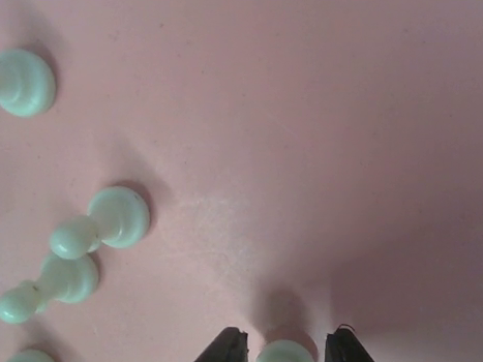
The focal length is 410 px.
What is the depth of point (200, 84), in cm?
9.3
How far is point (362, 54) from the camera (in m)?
0.084
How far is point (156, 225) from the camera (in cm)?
10.4
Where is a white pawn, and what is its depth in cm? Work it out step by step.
Location: (20, 79)
Endpoints: (5, 52), (5, 109)
Size in the image = 109 - 52 = 57 px
Physical size: about 1.3 cm
Depth = focal length * physical size / size in the image = 410 * 1.3 / 57 = 9.4 cm
